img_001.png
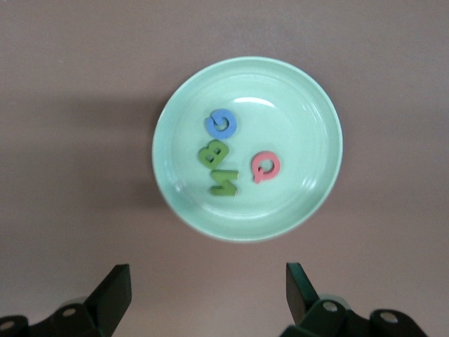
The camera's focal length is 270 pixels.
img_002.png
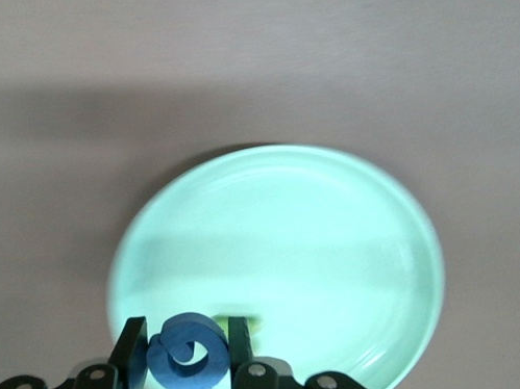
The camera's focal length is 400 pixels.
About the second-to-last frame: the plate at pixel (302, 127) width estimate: 20 cm
